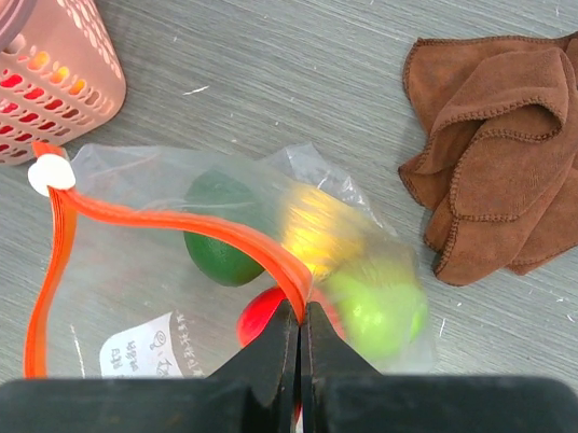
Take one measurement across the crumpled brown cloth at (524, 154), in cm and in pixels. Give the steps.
True size ≈ 21.2 cm
Endpoints: (524, 37), (524, 273)
Size in the image = 273 - 37 = 236 px
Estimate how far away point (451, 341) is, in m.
0.367
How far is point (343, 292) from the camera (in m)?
0.306
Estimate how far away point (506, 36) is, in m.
0.377
